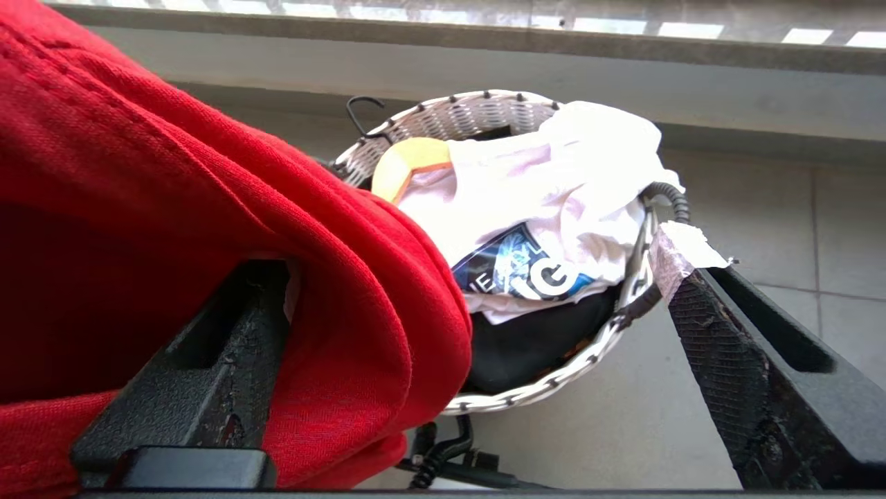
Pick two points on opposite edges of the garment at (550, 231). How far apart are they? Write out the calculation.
Actual size ≈ 18.5 cm
Endpoints: (519, 135), (573, 301)
Apparent size = sqrt((573 - 519)^2 + (301 - 135)^2) = 175 px
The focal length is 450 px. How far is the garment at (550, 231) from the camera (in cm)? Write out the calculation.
Depth = focal length * actual size / apparent size = 450 * 18.5 / 175 = 47.6 cm
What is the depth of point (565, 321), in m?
0.449
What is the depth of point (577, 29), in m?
0.608
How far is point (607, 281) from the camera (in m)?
0.437
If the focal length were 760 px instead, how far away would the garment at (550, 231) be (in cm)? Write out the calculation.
Depth = focal length * actual size / apparent size = 760 * 18.5 / 175 = 80.3 cm
